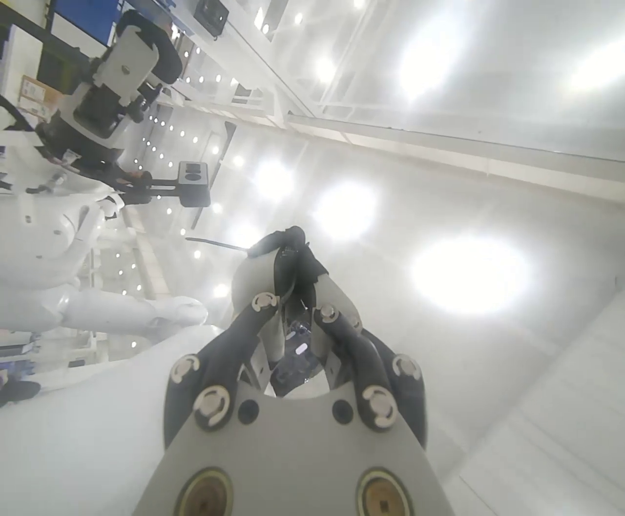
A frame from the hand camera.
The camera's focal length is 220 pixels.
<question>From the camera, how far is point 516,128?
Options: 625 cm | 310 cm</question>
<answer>310 cm</answer>
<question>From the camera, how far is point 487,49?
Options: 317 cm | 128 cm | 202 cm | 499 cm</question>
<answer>317 cm</answer>
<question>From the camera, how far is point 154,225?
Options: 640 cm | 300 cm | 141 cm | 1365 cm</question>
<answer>640 cm</answer>
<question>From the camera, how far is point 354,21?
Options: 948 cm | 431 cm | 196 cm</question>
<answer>431 cm</answer>
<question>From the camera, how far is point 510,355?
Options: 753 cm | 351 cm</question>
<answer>351 cm</answer>
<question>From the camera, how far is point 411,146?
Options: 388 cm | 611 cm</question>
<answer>388 cm</answer>
